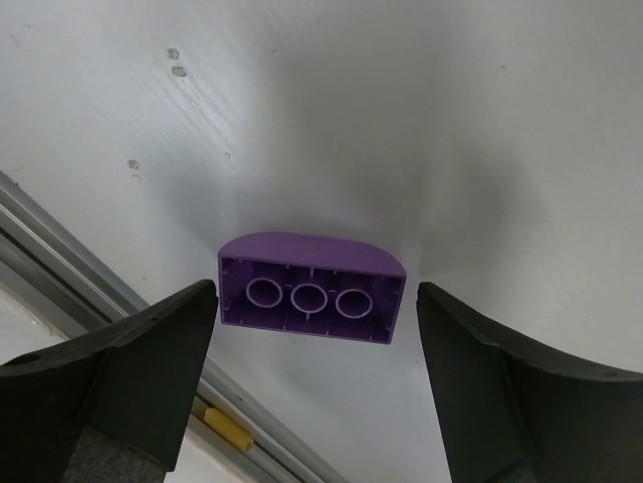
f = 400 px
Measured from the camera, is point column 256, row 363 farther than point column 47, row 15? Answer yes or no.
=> yes
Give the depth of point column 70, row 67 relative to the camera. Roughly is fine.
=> From where the picture was taken, point column 70, row 67 is about 13cm away.
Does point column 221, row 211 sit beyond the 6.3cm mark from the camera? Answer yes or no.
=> yes
